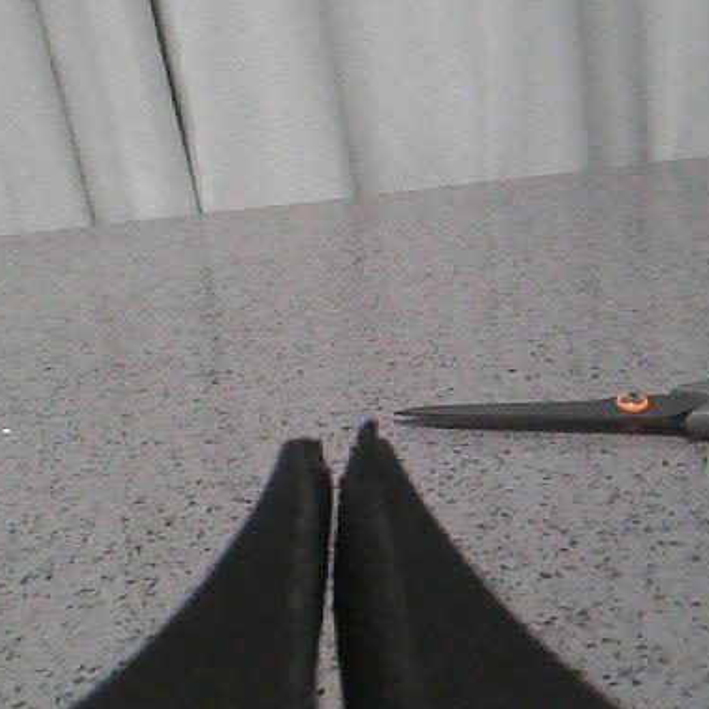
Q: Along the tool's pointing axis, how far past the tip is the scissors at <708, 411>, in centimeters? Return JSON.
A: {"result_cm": 16.3}
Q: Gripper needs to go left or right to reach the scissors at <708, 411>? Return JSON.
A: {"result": "right"}
